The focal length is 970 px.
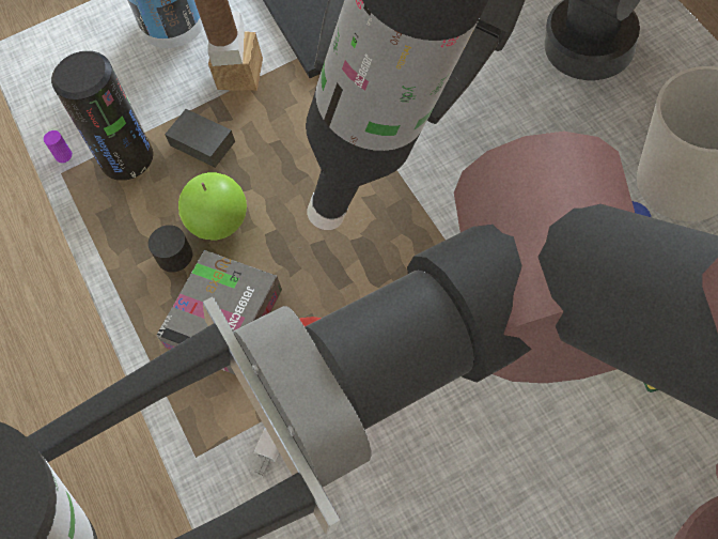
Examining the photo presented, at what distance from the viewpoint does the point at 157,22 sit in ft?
3.217

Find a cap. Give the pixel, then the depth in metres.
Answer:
[58, 147], 0.937 metres

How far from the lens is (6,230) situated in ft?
6.117

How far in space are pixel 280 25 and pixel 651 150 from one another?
1.321 ft

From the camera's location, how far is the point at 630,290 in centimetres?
40.6

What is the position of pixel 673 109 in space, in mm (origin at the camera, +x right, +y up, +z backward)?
(276, 140, -847)

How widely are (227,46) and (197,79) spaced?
0.078 m

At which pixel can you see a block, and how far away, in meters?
(200, 138), 0.931 meters

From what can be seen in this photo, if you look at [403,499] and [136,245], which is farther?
[136,245]

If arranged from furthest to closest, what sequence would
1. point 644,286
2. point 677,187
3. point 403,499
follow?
point 677,187, point 403,499, point 644,286

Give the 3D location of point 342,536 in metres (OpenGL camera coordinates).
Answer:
(-0.013, -0.209, -0.761)

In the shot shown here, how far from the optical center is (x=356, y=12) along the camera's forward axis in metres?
0.541

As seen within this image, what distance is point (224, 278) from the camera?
2.775ft

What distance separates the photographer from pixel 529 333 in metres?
0.468

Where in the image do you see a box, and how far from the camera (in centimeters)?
(230,290), 84.0 centimeters

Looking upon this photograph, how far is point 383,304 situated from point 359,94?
16.9cm

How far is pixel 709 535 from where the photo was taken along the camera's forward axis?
2.296 feet

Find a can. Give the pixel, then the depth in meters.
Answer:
[103,114], 0.850 meters

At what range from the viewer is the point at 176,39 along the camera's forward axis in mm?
1004

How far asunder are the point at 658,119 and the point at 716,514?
312 millimetres

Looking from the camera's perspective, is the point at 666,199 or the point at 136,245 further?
the point at 136,245
